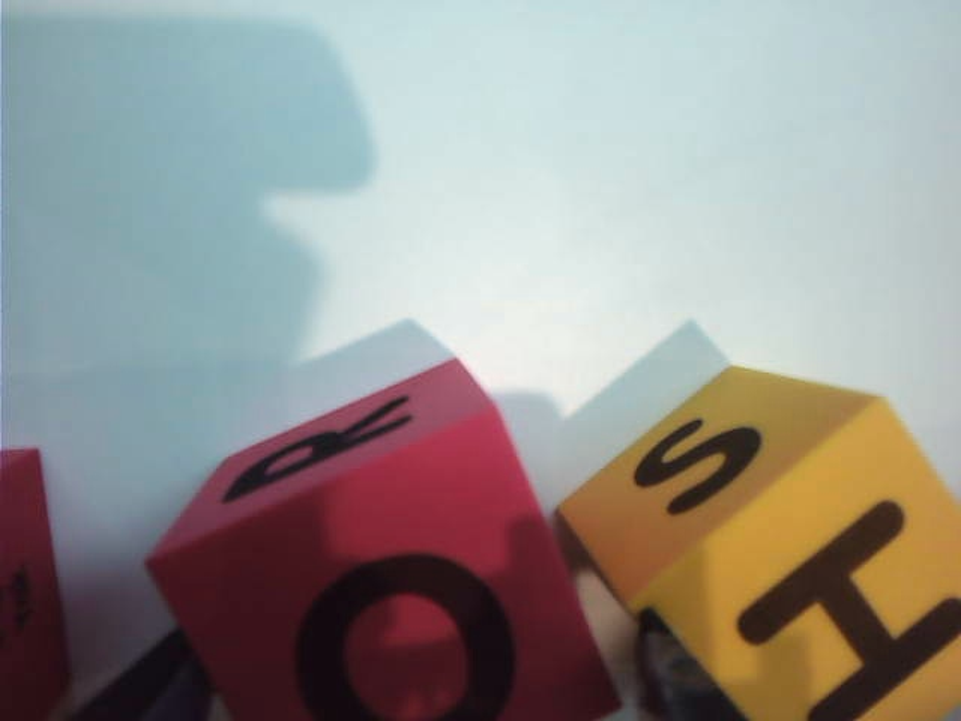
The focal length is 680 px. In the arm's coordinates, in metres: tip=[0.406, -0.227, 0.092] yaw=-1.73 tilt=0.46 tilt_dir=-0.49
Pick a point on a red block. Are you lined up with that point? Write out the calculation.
Red block: pixel (365, 567)
Spot straight below the gripper: (426, 635)
Offset right in the image ≈ -0.009 m
Offset up in the image ≈ 0.011 m
Image right, in the arm's axes = (cos(yaw), sin(yaw)) = (cos(-1.73), sin(-1.73)) = (-0.159, -0.987)
Image up, in the arm's axes = (-sin(yaw), cos(yaw)) = (0.987, -0.159)
Move = offset right * image right + offset up * image up = -0.009 * (-0.159, -0.987) + 0.011 * (0.987, -0.159) = (0.012, 0.007) m
New position = tip + move = (0.406, -0.227) + (0.012, 0.007) = (0.418, -0.220) m
Length of the move = sqrt(0.012^2 + 0.007^2) = 0.014 m
Lined up (within 0.02 m)? 0.014 < 0.02, so yes
